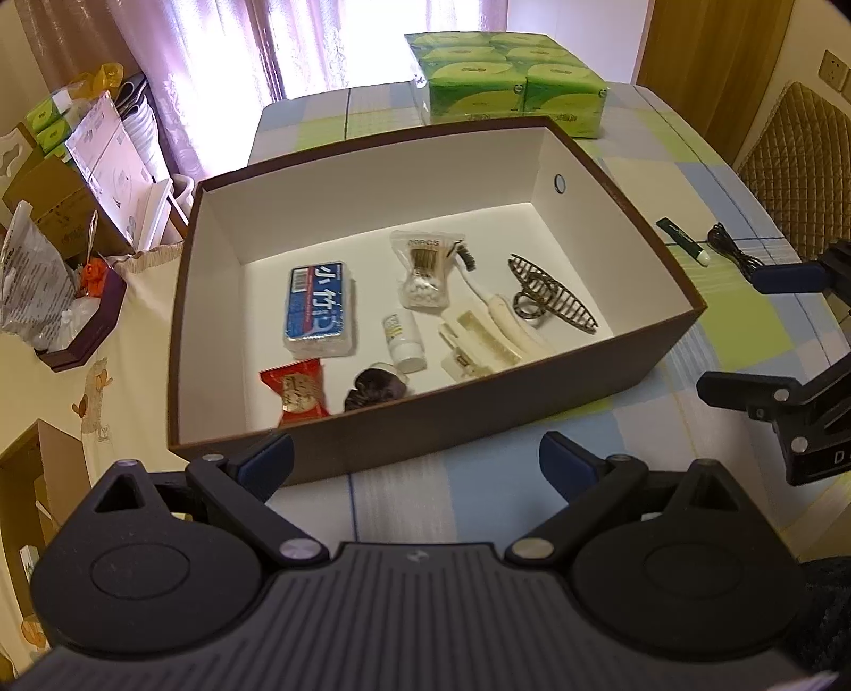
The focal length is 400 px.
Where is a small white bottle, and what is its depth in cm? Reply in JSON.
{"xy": [403, 337], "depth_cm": 31.3}
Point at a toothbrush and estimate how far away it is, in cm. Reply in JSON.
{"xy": [500, 310], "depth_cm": 33.6}
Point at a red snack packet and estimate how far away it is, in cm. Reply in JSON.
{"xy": [297, 382], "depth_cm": 29.2}
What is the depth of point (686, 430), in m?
0.288
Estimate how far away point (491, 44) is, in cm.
48.7
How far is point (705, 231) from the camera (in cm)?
41.0
